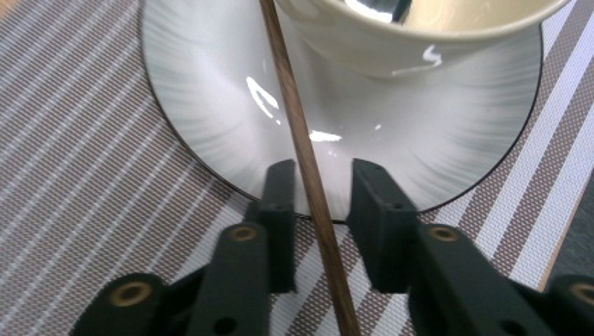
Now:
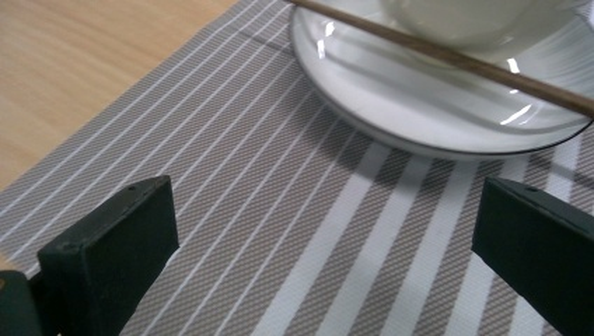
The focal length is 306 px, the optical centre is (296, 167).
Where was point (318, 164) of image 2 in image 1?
[187, 192]
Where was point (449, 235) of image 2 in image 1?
[315, 280]
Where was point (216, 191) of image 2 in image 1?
[68, 224]
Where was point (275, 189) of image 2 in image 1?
[135, 223]
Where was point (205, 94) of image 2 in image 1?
[53, 86]
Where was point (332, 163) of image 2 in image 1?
[204, 190]
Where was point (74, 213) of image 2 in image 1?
out of view
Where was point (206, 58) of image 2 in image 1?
[54, 24]
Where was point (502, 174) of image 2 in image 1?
hidden
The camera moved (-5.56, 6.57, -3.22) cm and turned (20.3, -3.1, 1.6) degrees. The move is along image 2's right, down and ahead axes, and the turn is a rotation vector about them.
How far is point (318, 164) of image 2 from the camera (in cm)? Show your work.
Same point in image 1: (187, 192)
Lens distortion: small
Corrected for the turn = (187, 192) rotated by (-20.3, 3.1, -1.6) degrees = (198, 311)
Shift in y = 311 − 164 = 147 px
Pixels from centre = 311 − 167 = 144 px
Depth = (focal length × move down − pixels from centre × move ahead) ÷ shift = (306 × 6.57 − 144 × (-3.22)) ÷ 147 = (2010.42 − (-463.68)) ÷ 147 = 2474.1 ÷ 147 = 16.8 cm
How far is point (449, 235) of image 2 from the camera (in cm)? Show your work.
Same point in image 1: (315, 280)
Lens distortion: small
Corrected for the turn = (315, 280) rotated by (-20.3, 3.1, -1.6) degrees = (344, 429)
Shift in y = 429 − 235 = 194 px
Pixels from centre = 429 − 167 = 262 px
Depth = (focal length × move down − pixels from centre × move ahead) ÷ shift = (306 × 6.57 − 262 × (-3.22)) ÷ 194 = (2010.42 − (-843.64)) ÷ 194 = 2854.06 ÷ 194 = 14.7 cm
